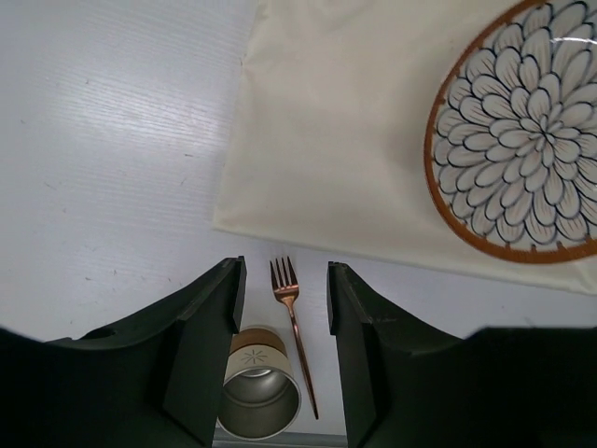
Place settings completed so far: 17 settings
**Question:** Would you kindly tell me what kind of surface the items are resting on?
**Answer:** They are on a pale, whitish flat surface, part of which is covered by a cream cloth.

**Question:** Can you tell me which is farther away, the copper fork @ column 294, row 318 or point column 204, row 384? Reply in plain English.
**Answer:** As for the copper fork @ column 294, row 318 and point column 204, row 384, the farther away is the copper fork @ column 294, row 318.

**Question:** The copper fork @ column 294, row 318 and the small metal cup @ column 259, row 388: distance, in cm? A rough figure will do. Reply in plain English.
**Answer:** The real-world distance between the copper fork @ column 294, row 318 and the small metal cup @ column 259, row 388 is approximately 8 cm.

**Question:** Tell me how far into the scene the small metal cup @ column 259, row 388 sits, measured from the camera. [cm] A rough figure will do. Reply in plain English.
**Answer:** The small metal cup @ column 259, row 388 is at a depth of 38 cm.

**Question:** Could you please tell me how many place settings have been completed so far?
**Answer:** So far, 17 place settings have been completed.

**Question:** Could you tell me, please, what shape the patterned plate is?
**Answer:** The plate appears round, though part of it is outside the picture.

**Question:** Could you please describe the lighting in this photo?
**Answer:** Dim and somewhat uneven.

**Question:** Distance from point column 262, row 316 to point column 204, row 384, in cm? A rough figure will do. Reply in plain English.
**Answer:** The straight-line distance between point column 204, row 384 and point column 262, row 316 is 29 cm.

